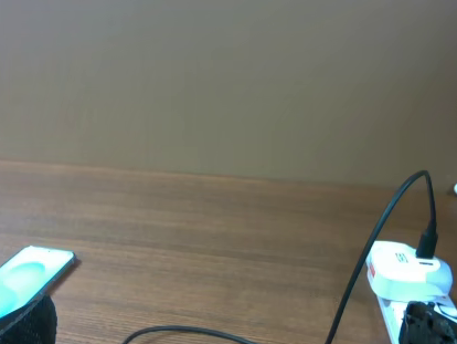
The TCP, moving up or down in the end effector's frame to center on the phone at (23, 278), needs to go 170 mm down.
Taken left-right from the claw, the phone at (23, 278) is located 217 mm left.
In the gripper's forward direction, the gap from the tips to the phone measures 225 mm.
